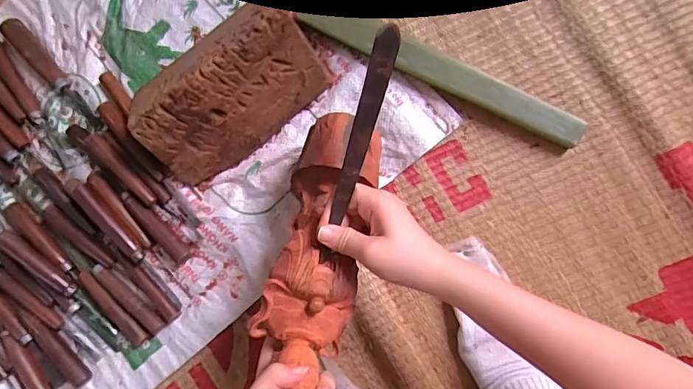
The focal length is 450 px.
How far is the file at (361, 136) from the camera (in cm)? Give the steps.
Opposite edges: (391, 24), (337, 224)
True span ≈ 16.7 cm
Span in pixels = √((391 - 337)² + (224 - 24)²) = 207 px
Depth = focal length × true span / span in pixels = 450 × 16.7 / 207 = 36.3 cm
